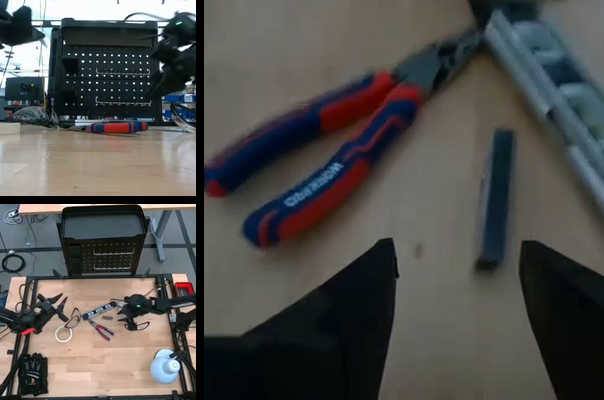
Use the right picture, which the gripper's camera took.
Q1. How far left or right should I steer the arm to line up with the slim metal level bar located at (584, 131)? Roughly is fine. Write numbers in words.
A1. right seven centimetres

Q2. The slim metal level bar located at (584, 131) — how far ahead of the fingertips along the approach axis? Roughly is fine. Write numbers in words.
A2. nine centimetres

